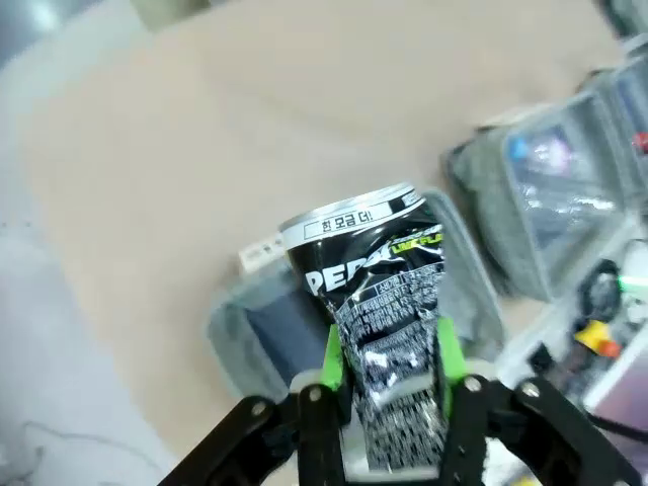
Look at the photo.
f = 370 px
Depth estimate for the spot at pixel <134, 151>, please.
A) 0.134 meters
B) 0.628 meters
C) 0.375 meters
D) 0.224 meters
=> C
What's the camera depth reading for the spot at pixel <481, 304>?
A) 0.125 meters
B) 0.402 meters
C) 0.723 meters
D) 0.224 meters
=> B
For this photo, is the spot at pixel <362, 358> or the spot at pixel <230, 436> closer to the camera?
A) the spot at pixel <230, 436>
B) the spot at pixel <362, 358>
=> A
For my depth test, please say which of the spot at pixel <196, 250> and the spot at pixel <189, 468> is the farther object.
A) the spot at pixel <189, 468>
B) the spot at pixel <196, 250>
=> B
